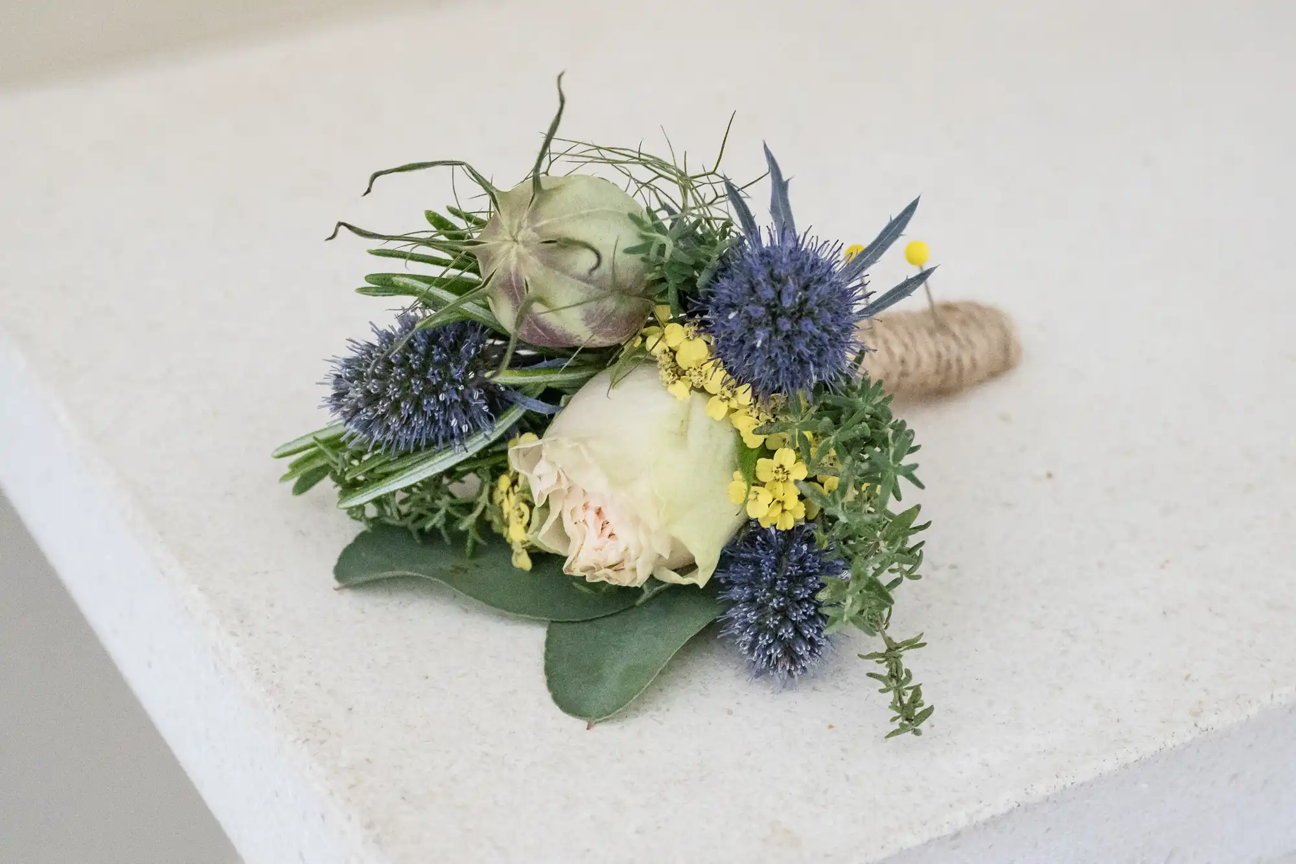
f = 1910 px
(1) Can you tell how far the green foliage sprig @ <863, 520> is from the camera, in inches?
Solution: 9.9 inches
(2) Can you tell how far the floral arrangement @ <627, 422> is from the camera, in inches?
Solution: 10.0 inches
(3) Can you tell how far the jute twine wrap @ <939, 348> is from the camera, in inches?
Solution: 13.2 inches
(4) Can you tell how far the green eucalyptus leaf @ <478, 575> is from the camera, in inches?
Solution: 11.0 inches
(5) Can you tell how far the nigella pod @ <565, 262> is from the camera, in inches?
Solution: 9.7 inches
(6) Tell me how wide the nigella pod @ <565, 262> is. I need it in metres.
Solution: 0.024 metres
